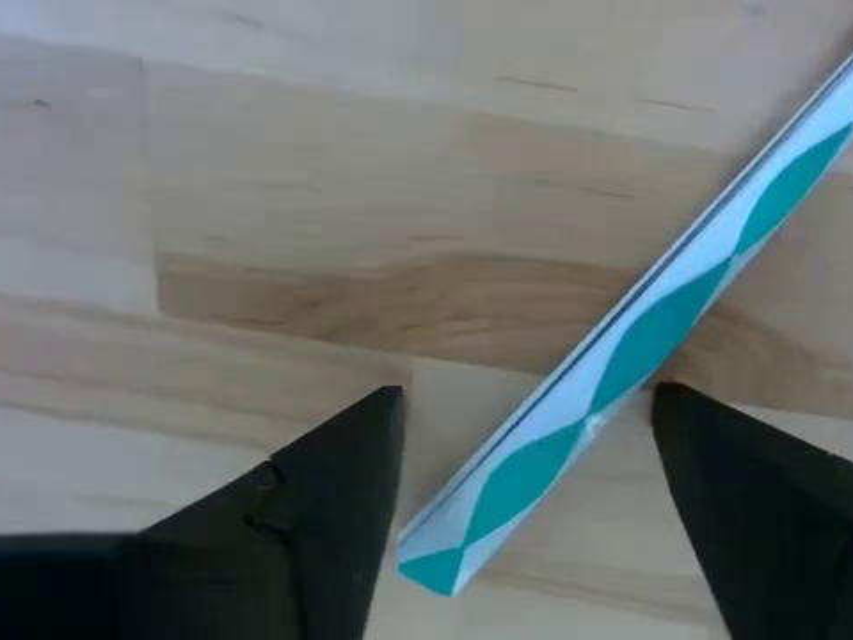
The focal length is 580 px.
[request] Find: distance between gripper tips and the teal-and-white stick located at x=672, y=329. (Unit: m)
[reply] 0.036
